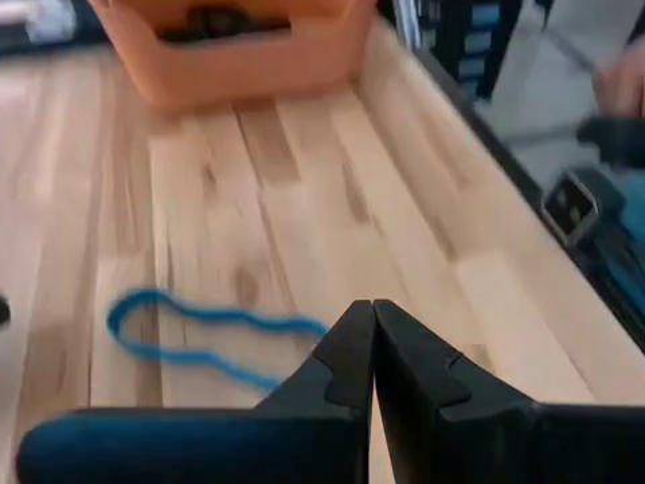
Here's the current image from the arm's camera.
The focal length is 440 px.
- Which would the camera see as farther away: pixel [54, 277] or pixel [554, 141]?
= pixel [554, 141]
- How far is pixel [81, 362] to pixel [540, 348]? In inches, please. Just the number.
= 12.2
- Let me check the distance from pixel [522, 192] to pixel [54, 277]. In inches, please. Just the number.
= 15.4
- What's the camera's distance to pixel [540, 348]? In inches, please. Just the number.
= 11.4
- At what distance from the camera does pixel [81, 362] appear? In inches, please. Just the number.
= 11.5
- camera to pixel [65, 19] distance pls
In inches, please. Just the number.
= 21.6
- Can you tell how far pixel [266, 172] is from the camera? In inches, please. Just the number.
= 15.9
